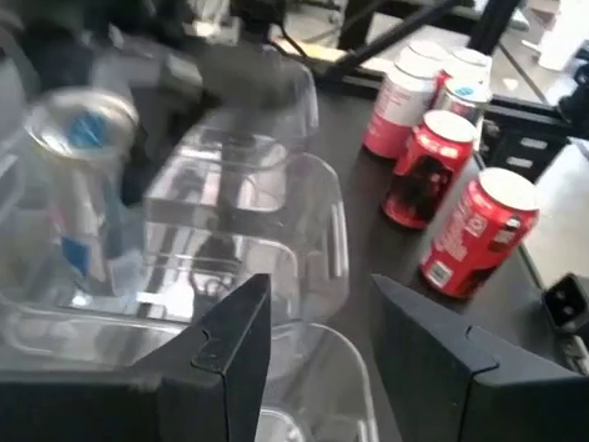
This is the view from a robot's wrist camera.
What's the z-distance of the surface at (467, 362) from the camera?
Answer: It's 6.2 centimeters away.
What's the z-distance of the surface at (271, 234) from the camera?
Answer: It's 41.6 centimeters away.
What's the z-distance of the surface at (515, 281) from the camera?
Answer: It's 43.7 centimeters away.
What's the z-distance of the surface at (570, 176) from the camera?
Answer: It's 216.6 centimeters away.
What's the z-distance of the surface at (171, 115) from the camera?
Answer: It's 19.4 centimeters away.
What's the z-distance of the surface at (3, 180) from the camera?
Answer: It's 28.8 centimeters away.
